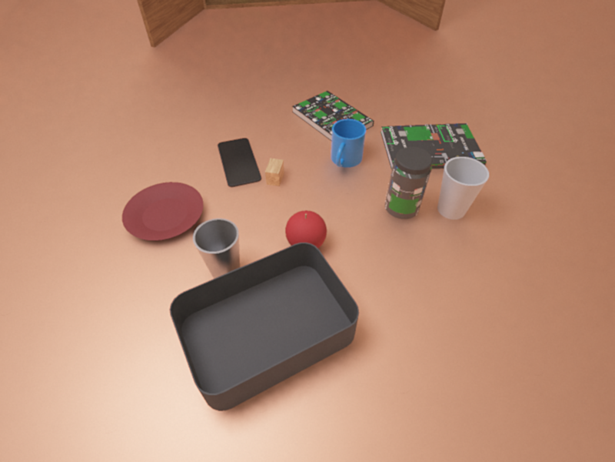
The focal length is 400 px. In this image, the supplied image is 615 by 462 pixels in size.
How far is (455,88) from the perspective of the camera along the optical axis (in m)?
1.123

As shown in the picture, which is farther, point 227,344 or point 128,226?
point 128,226

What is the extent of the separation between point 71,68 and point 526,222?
1306 millimetres

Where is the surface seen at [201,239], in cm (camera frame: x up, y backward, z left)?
(-1.4, -67.6, 17.8)

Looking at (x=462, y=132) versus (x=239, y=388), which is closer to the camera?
(x=239, y=388)

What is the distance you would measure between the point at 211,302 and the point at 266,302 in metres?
0.093

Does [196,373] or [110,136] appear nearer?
[196,373]

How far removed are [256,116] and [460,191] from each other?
55.9 centimetres

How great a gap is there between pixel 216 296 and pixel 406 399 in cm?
33.7

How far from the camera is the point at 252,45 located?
51.05 inches

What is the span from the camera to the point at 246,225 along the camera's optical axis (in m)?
0.801

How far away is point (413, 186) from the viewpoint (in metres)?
0.734

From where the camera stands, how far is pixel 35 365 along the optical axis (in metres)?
0.618

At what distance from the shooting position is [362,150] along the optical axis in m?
0.898

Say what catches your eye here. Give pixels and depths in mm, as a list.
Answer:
- cup (216, 241): 705 mm
- block (274, 172): 848 mm
- jar (408, 182): 727 mm

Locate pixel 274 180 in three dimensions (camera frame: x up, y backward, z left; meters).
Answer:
(0.109, -0.863, 0.072)

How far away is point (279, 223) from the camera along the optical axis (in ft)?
2.636

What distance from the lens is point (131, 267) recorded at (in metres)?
0.736
